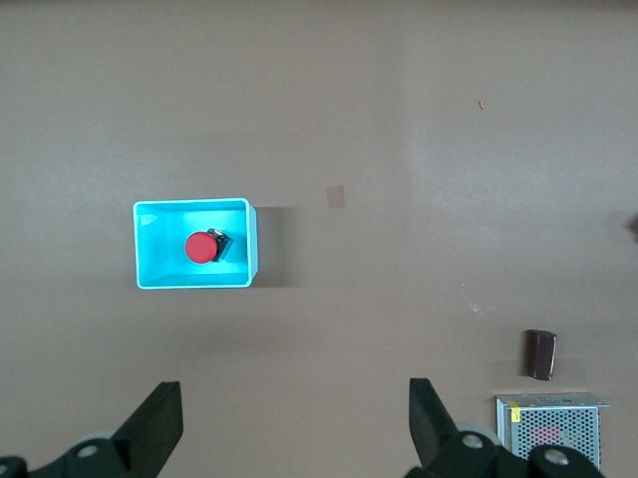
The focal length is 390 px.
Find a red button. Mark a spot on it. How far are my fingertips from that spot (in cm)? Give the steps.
Where the fingertips would meet: at (297, 389), depth: about 16.4 cm
Red button: at (200, 243), depth: about 45.3 cm
Ahead = object depth - fingertip depth = 45.3 - 16.4 = 28.9 cm
Right of the fingertips: about -13.2 cm
Down from the fingertips: about -6.2 cm
Straight-line distance = sqrt(ahead^2 + right^2 + down^2) = sqrt(28.9^2 + (-13.2)^2 + (-6.2)^2) = 32.4 cm
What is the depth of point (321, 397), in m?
0.537
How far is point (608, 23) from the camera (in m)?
0.499
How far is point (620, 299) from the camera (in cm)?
51.5
